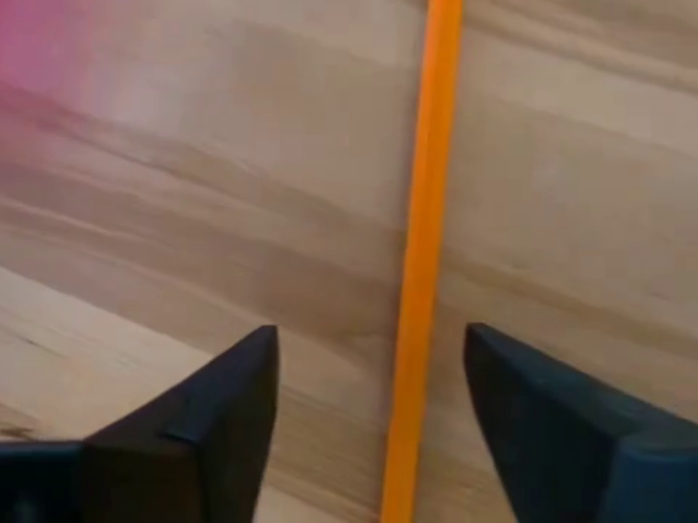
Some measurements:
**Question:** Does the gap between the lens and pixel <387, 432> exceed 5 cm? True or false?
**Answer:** true

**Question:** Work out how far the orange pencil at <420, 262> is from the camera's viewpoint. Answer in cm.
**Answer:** 11.7 cm

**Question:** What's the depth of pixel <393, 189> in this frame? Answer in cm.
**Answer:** 12.1 cm

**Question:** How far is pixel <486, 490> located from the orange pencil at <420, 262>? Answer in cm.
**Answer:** 6.2 cm

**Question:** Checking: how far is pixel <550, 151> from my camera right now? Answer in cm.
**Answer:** 11.3 cm

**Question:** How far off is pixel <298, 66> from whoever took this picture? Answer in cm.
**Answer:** 12.0 cm

